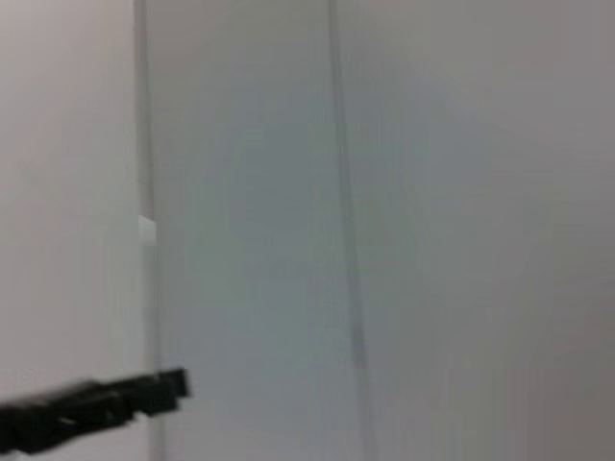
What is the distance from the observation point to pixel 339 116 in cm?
51.7

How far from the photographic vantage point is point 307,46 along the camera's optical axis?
0.535 meters

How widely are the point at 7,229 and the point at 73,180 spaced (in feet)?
0.236

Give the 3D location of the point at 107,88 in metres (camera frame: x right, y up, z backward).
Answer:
(-0.201, 0.139, -0.571)

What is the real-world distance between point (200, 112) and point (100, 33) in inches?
4.94

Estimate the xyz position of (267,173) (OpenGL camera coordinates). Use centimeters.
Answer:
(-4.3, 5.5, -54.0)

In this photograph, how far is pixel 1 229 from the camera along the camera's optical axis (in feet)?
1.634

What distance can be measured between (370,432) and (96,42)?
0.444 m

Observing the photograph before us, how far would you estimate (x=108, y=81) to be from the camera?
57.3cm

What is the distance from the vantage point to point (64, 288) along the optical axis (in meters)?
0.520

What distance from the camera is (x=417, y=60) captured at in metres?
0.491

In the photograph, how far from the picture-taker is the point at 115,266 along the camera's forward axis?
54.9 cm

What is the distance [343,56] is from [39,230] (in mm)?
309

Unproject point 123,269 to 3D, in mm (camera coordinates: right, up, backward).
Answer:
(-180, -35, -552)

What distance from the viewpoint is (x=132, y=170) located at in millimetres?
572

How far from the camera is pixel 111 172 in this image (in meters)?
0.561

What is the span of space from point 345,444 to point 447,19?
14.26 inches

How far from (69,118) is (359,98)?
271 mm
